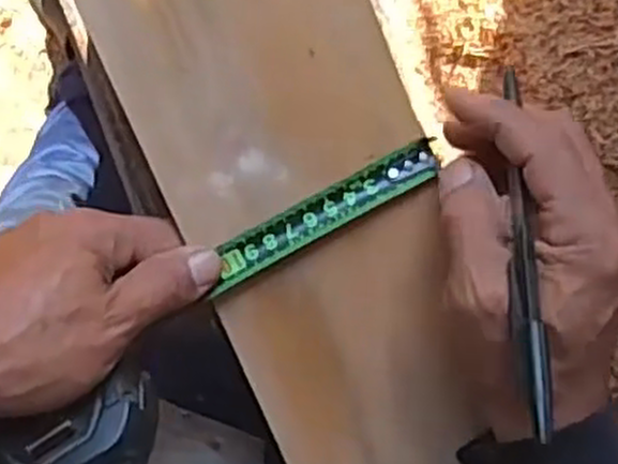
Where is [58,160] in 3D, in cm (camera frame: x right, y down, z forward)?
(-24.9, -7.1, 80.8)

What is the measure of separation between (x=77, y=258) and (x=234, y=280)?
76 mm

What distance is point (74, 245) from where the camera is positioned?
31.7cm

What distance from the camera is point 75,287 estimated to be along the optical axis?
11.93 inches

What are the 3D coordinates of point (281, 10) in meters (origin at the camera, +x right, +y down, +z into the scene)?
(-0.012, -0.092, 0.338)

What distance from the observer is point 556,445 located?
0.337m

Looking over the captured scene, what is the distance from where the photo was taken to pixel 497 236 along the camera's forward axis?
327mm

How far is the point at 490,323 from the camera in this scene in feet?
1.052

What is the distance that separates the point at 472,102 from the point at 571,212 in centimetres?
5.7

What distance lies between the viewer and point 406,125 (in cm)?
36.4

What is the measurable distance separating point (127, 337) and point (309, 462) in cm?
12.9

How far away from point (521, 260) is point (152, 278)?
0.466ft

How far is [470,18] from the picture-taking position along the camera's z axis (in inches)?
39.27

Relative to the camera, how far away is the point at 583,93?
38.49 inches

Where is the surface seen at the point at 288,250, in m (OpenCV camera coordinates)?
(-0.009, 0.007, 0.366)

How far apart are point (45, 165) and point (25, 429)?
0.526m

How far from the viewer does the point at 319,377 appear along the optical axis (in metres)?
0.394
